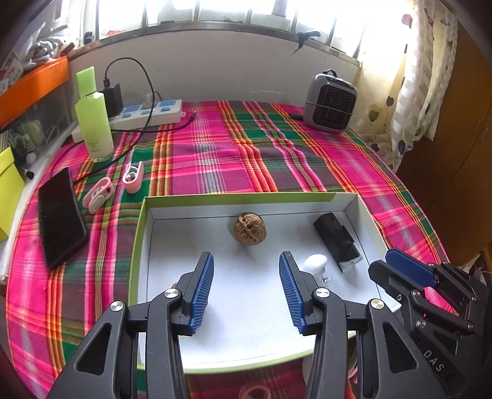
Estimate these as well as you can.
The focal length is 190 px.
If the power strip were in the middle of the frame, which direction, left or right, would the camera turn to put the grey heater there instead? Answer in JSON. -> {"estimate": "right"}
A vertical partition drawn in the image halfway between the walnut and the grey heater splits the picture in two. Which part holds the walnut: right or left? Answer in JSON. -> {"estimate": "left"}
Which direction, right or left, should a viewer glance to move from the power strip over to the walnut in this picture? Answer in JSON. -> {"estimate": "right"}
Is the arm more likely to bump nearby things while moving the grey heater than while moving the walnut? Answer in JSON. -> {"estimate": "yes"}
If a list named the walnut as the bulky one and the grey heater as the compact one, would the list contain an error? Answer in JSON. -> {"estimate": "yes"}
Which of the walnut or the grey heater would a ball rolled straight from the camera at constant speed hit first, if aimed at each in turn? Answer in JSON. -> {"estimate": "the walnut"}
